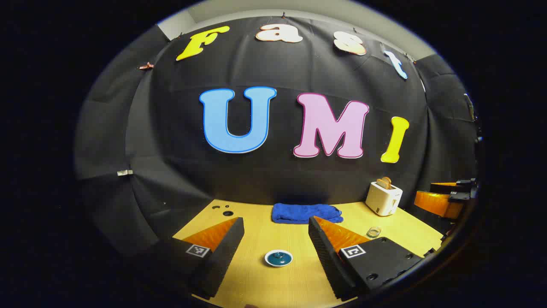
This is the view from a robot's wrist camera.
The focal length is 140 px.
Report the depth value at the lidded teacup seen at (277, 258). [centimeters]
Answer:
28.6 cm
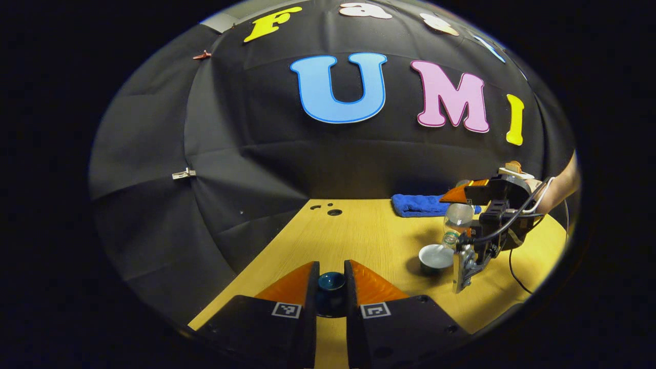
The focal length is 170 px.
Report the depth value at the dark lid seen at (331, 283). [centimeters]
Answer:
9.7 cm
